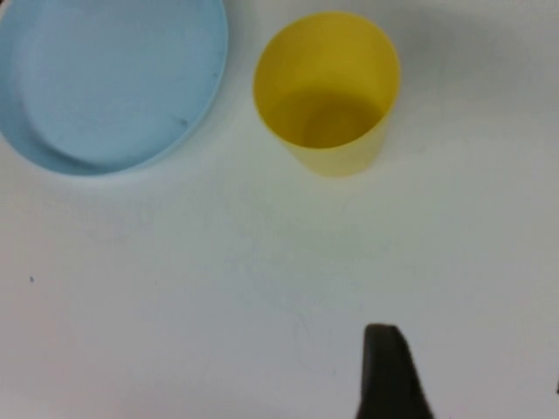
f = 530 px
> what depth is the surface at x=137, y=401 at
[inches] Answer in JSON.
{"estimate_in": 13.8}
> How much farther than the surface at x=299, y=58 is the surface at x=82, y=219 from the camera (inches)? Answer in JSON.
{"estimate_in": 3.0}
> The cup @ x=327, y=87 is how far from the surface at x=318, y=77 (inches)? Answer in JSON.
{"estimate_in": 0.5}
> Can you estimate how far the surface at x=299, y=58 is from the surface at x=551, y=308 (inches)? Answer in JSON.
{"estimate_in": 8.2}
